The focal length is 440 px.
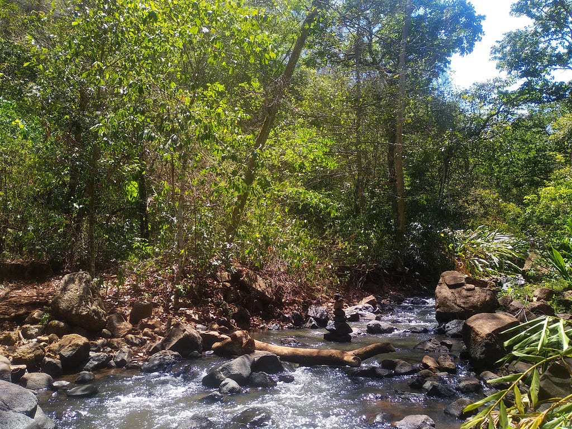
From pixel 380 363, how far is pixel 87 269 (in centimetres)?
589

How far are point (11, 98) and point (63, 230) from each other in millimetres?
2495

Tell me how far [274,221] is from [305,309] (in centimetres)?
220

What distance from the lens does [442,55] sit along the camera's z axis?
17.1 m

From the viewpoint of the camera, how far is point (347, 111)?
1616cm

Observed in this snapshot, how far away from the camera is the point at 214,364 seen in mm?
6516

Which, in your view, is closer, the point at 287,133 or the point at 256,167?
the point at 256,167

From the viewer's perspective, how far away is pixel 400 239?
15.1 metres

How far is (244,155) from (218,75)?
275 inches

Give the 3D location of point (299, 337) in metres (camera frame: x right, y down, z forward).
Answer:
(0.26, 2.33, 8.43)

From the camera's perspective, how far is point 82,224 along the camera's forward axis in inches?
340

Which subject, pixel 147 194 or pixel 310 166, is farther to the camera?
pixel 310 166

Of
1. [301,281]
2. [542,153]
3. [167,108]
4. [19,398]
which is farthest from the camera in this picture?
[542,153]

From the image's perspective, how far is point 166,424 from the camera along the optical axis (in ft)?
15.0

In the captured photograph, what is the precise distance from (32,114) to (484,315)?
332 inches

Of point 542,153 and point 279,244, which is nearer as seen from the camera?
point 279,244

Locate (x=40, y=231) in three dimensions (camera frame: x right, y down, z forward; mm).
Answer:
(-4511, 313, 8141)

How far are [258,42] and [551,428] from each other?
6780mm

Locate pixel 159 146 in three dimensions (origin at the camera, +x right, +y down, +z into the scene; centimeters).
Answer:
(-200, -108, 702)

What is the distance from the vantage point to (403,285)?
14703 millimetres

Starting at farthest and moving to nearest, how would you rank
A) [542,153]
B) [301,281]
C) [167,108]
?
[542,153], [301,281], [167,108]

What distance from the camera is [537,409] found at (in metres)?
4.01

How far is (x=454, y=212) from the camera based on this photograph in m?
16.4
